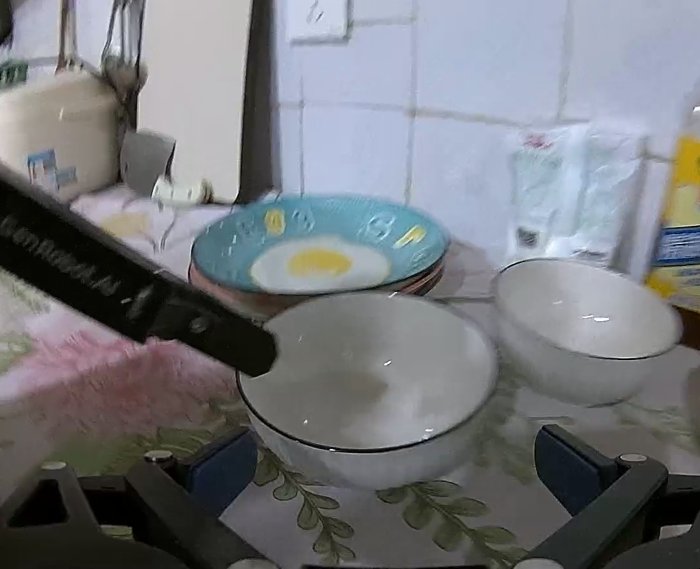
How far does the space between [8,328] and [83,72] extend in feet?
1.533

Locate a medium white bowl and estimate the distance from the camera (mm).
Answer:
(586, 327), 301 mm

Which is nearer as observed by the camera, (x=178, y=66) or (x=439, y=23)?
(x=439, y=23)

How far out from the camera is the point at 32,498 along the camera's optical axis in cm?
6.8

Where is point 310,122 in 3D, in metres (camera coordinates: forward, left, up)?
(0.553, 0.049, 0.192)

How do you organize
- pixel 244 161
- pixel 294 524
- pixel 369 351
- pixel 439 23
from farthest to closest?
pixel 244 161, pixel 439 23, pixel 369 351, pixel 294 524

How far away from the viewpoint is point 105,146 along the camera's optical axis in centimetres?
70.4

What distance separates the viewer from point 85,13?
0.776m

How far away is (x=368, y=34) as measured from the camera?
459 millimetres

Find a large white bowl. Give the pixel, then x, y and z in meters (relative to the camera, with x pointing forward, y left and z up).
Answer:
(370, 380), at (0.261, -0.011, -0.052)

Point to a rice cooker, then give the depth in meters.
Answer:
[45,127], 0.597 meters

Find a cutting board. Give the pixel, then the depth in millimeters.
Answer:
[202,67], 572 millimeters

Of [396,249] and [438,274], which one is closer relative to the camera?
[438,274]

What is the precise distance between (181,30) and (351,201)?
0.387 metres

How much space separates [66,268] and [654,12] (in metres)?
0.421

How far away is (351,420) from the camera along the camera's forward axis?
24.4 centimetres

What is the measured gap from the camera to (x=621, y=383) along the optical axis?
221 mm

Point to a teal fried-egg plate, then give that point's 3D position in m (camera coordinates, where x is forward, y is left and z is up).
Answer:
[318,257], at (0.406, 0.027, 0.023)

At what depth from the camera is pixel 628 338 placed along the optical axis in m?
0.276

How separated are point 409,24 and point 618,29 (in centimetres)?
20.3

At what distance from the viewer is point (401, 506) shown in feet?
0.691

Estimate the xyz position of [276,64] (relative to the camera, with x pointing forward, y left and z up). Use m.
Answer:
(0.548, 0.095, 0.271)
